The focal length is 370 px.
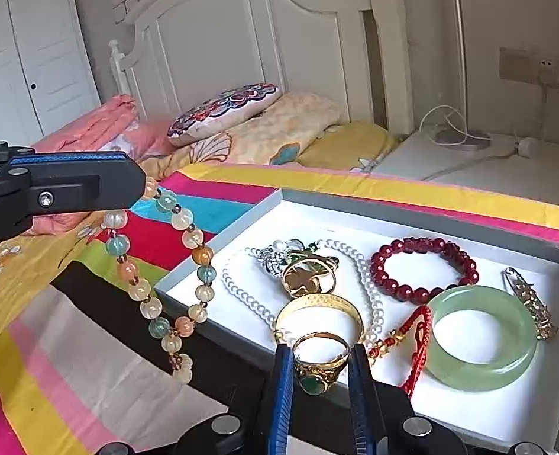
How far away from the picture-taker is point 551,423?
129 millimetres

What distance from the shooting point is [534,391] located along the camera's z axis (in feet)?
0.510

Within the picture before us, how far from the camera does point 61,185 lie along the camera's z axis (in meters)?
0.107

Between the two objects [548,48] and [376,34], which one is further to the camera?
[376,34]

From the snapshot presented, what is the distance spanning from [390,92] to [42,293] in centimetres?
97.6

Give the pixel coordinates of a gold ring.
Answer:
(322,359)

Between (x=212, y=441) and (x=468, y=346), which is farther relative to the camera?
(x=468, y=346)

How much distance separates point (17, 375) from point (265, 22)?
120.2 cm

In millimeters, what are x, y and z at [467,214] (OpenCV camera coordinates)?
(182, -16, 323)

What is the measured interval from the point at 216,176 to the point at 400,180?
0.269 meters

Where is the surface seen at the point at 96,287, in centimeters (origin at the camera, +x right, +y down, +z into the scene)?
(-20.3, 6.0, 36.2)

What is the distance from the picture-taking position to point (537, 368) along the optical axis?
0.167 m

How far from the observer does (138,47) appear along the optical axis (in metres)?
1.561

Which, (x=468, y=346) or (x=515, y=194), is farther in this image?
(x=515, y=194)

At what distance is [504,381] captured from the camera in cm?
15.8

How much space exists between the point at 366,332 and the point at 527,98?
3.016 ft

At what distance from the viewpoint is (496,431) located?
146mm

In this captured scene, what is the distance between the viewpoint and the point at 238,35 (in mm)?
1203
